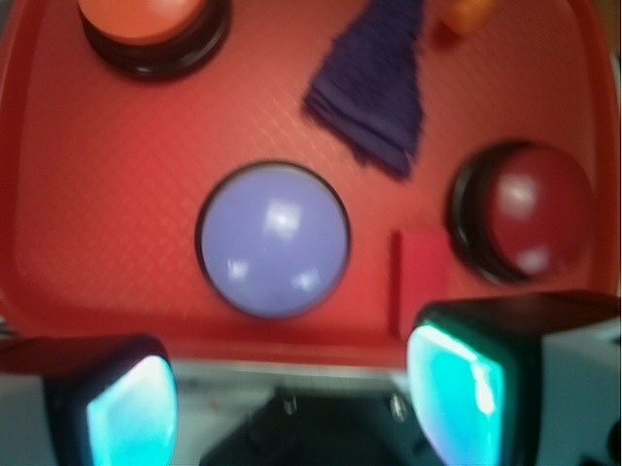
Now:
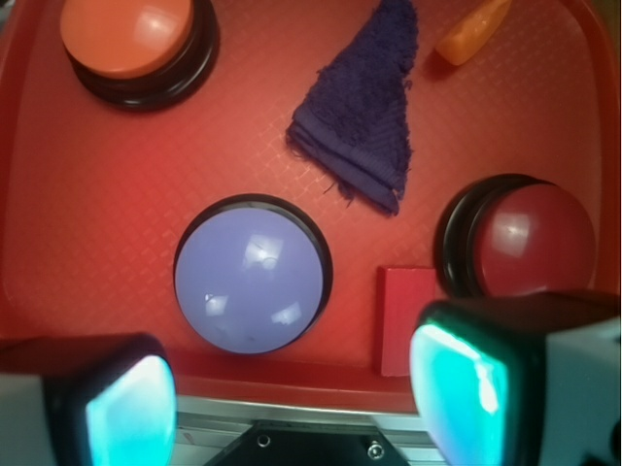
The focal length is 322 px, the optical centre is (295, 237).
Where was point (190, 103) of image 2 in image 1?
[204, 73]
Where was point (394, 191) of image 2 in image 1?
[407, 156]
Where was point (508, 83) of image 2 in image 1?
[509, 54]
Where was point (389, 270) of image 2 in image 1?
[404, 234]
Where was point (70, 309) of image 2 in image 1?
[87, 282]
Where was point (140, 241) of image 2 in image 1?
[158, 211]
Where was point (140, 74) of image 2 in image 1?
[158, 40]
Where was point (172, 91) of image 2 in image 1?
[188, 60]
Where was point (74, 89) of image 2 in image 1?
[85, 61]
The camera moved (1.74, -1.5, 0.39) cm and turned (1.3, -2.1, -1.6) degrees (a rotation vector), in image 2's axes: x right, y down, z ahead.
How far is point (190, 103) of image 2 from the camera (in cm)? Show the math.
Match in image 1: (204, 73)
Lens distortion: small
With the camera's turn undone = (204, 73) rotated by (-1.3, 2.1, 1.6) degrees = (222, 81)
Parallax in x = 222 − 190 = 32 px
Pixels from centre = 222 − 295 = -73 px
Depth = (focal length × move right − pixels from centre × move ahead) / parallax = (322 × 1.74 − (-73) × 0.39) / 32 = (560.28 − (-28.47)) / 32 = 588.75 / 32 = 18.4 cm
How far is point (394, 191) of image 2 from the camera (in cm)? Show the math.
Match in image 1: (407, 156)
Lens distortion: small
With the camera's turn undone = (407, 156) rotated by (-1.3, 2.1, 1.6) degrees = (422, 166)
Parallax in x = 422 − 394 = 28 px
Pixels from centre = 422 − 295 = 127 px
Depth = (focal length × move right − pixels from centre × move ahead) / parallax = (322 × 1.74 − 127 × 0.39) / 28 = (560.28 − 49.53) / 28 = 510.75 / 28 = 18.2 cm
